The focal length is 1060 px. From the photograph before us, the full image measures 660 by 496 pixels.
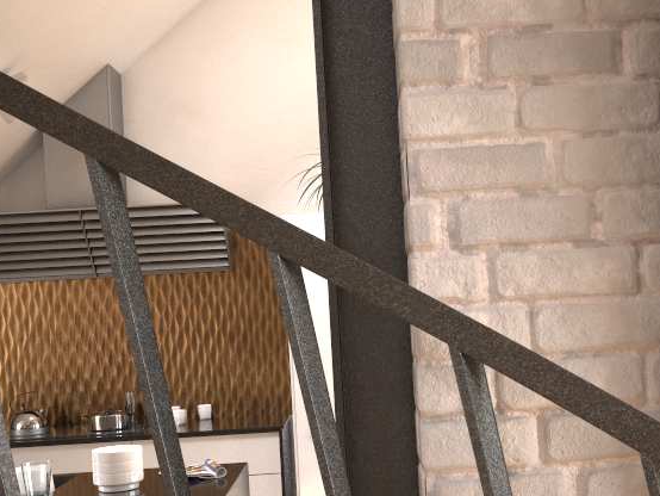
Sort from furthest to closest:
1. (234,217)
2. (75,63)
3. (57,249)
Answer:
(57,249)
(75,63)
(234,217)

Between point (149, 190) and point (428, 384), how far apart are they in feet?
16.2

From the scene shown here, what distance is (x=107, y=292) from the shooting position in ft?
20.1

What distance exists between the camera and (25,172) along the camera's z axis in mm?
6164

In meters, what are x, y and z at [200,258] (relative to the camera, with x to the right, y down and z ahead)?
(-0.72, 0.06, 6.00)

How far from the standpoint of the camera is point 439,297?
4.46 ft

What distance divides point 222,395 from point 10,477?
4.82 meters

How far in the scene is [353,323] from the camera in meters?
1.52

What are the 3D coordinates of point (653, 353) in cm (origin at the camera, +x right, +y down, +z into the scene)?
(42, 14, 135)

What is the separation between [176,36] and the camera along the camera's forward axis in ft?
20.3

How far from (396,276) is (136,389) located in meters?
4.79

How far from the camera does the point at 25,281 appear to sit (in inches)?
242

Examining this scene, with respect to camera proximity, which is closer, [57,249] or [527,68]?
[527,68]

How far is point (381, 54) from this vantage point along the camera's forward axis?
1.54m

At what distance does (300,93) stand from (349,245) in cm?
471

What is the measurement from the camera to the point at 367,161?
1.53 m

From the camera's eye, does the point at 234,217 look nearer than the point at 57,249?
Yes

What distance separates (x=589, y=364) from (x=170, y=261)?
4856 mm

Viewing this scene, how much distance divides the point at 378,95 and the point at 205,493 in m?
2.49

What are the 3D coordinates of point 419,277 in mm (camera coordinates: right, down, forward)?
(117, 38, 1360)

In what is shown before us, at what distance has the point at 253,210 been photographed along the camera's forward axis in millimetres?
1308

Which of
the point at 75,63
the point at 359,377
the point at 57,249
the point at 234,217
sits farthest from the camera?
the point at 57,249
